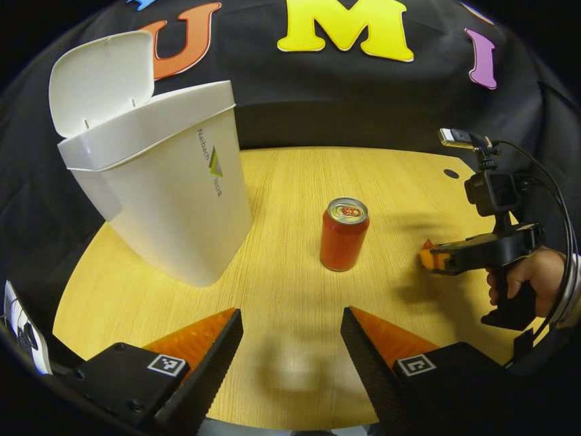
Distance of the point at (229, 274) from the lens?

Relative to the camera, the point at (229, 274) sits at a depth of 32.4 cm.

Depth reading at the point at (469, 166)?

The estimated depth of the point at (469, 166) from the camera is 58.5 cm.

Tell me how far into the scene the point at (283, 255) sits, measured from the camera.

The range from the camera to the point at (283, 255) is 35.0 cm.

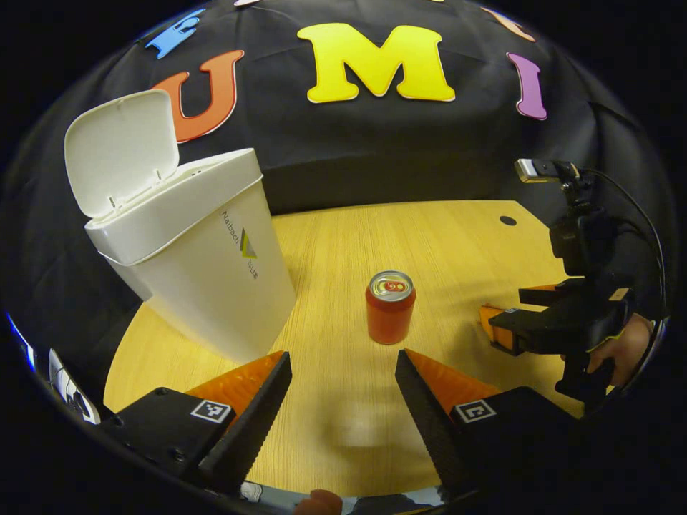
Distance of the point at (420, 239) from the lens?

Relative to the camera, the point at (420, 239) sits at a depth of 50.0 cm.

Depth reading at the point at (343, 230)?

The estimated depth of the point at (343, 230) from the camera is 56.3 cm.

Tell me how far into the scene the point at (466, 222) sits, measured from the camera.

The range from the camera to the point at (466, 222) is 53.1 cm.

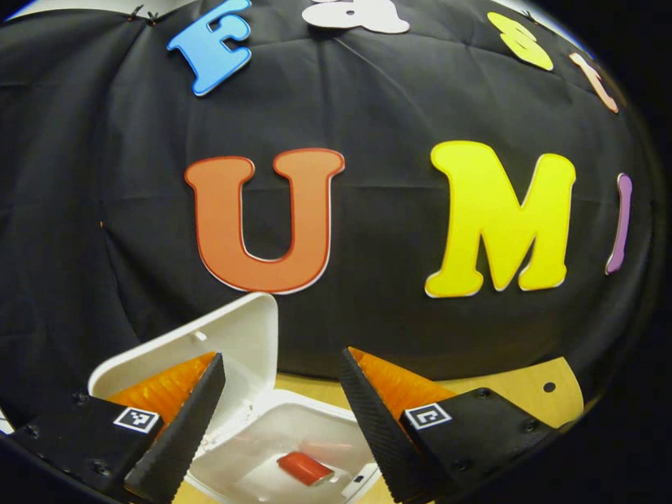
Distance of the point at (403, 394) from the lens?

Relative to the camera, the point at (403, 394) sits at a depth of 9.4 cm.

Depth reading at the point at (236, 265)?

The estimated depth of the point at (236, 265) from the camera is 46.8 cm.

Tell me how far into the scene the point at (184, 316) sits, measured from the camera.

The range from the camera to the point at (184, 316) is 51.6 cm.

